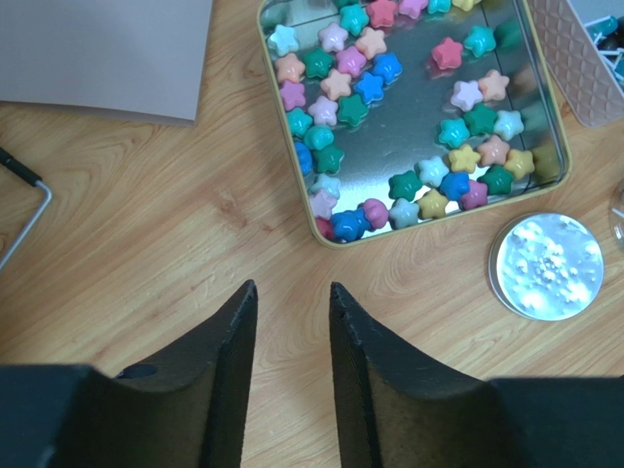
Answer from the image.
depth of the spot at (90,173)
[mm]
336 mm.

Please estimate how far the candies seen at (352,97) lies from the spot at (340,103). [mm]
10 mm.

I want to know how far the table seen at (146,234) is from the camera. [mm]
336 mm.

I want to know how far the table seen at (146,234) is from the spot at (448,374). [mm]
306 mm.

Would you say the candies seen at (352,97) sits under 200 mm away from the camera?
No.

